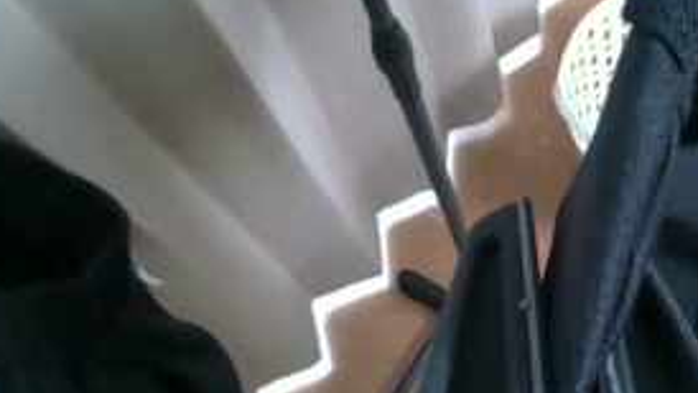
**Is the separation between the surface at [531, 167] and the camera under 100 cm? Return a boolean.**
False

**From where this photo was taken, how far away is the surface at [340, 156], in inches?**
47.4 in.

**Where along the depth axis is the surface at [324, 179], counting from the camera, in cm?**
118.5 cm.

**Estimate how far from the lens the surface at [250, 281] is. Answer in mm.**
1221 mm.

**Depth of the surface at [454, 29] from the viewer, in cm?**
125.3 cm.

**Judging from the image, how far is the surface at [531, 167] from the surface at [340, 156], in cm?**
49.4 cm.

